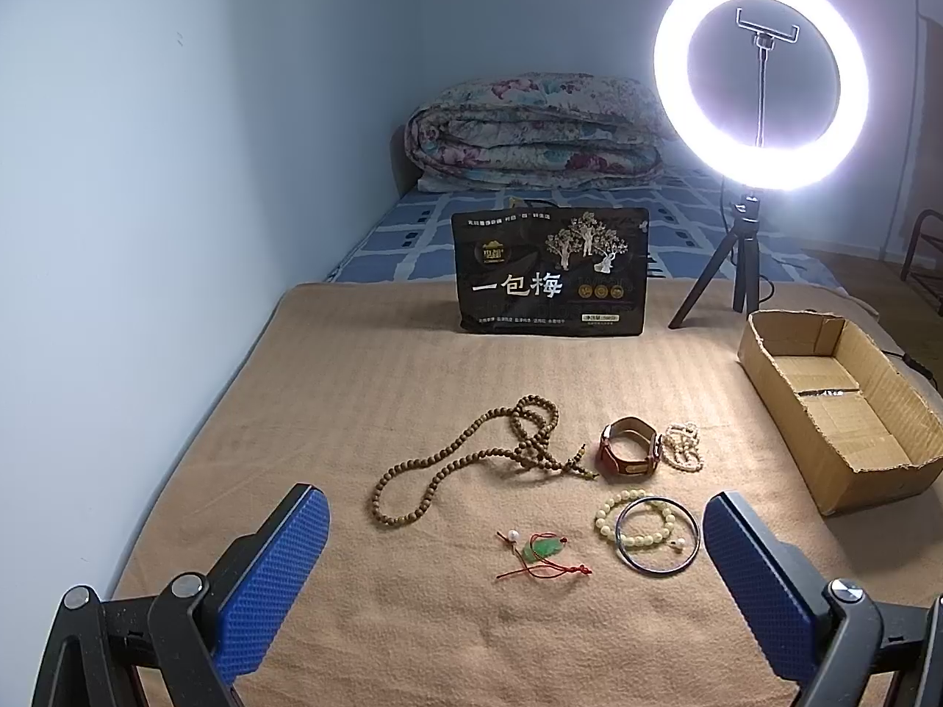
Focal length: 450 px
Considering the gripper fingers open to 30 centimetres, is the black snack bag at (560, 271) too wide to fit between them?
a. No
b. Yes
a
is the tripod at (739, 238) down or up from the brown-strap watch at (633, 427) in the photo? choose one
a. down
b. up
b
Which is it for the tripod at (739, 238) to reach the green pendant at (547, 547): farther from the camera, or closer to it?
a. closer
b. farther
a
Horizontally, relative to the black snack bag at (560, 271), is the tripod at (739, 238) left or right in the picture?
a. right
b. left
a
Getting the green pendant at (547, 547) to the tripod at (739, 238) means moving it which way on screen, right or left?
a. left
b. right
b
